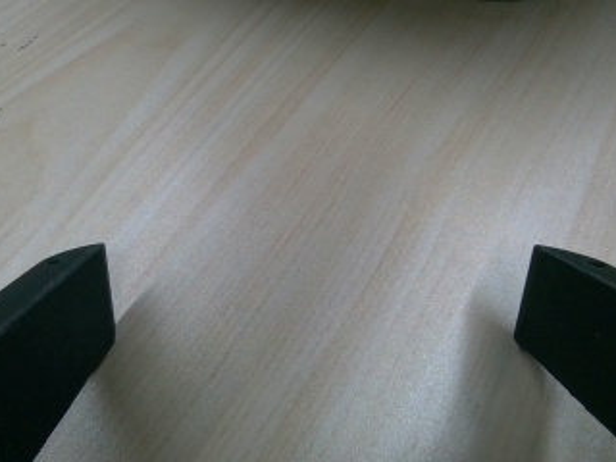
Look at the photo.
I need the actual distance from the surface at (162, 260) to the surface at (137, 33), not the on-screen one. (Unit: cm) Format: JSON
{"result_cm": 8.7}
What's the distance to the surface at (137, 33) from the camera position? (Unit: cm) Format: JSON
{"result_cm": 14.0}
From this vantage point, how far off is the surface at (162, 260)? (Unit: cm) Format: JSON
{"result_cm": 10.4}
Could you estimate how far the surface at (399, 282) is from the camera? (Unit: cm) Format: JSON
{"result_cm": 10.6}
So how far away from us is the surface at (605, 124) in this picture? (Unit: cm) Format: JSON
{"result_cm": 13.3}
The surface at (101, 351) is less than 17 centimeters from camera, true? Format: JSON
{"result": true}
